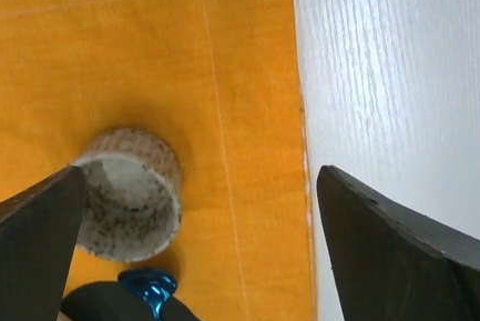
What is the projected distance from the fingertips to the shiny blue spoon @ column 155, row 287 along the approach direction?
2.0 cm
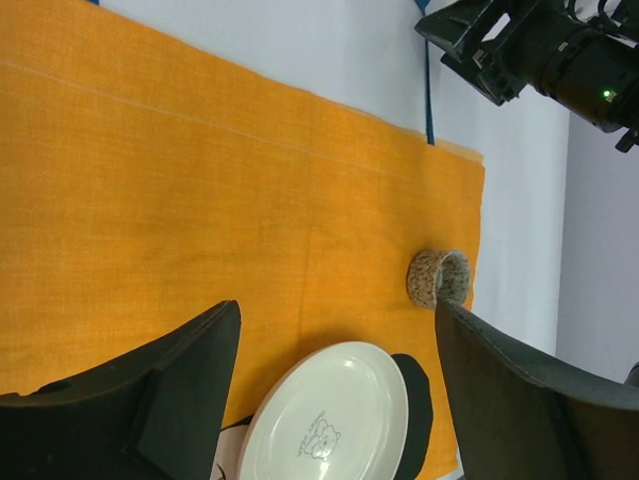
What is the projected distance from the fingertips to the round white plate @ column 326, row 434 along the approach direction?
4.3 cm
